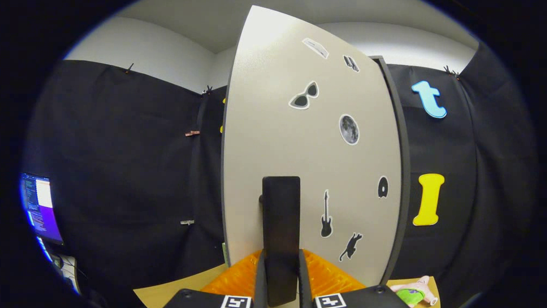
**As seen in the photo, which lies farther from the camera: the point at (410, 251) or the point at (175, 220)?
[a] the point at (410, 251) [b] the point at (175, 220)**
b

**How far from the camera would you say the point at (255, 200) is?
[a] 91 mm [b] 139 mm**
b

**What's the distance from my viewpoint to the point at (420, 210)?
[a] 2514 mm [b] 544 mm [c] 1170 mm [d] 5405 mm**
b

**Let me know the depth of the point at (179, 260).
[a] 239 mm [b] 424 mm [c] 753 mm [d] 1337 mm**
c

